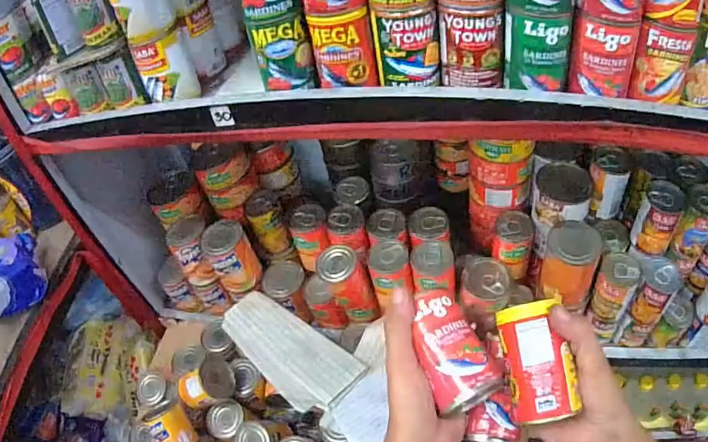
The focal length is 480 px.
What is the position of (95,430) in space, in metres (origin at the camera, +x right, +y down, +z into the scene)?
(-0.487, 0.365, 0.716)

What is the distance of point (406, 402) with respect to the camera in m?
0.30

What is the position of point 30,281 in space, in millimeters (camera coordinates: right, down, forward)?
(-446, 69, 535)

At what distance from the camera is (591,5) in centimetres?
28.6

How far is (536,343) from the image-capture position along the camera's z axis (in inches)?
12.01

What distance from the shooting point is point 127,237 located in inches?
26.85

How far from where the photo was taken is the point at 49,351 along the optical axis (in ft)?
2.66

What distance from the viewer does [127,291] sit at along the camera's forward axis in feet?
2.35

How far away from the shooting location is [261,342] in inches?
23.47

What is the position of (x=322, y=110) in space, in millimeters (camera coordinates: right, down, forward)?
(-28, -97, 409)

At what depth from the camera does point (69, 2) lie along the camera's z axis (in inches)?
14.34

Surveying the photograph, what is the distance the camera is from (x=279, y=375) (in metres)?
0.55
